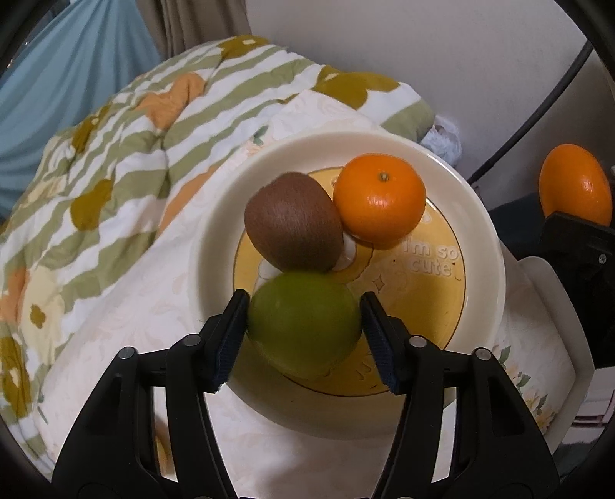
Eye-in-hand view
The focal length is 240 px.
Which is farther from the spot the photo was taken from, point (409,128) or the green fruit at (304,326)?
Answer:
point (409,128)
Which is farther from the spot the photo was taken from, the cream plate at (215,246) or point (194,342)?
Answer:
the cream plate at (215,246)
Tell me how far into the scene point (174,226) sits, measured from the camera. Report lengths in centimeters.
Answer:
about 19.1 cm
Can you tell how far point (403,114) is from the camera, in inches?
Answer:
about 13.9 in
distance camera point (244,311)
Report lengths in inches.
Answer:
about 3.9 in
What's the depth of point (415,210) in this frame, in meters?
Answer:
about 0.126 m
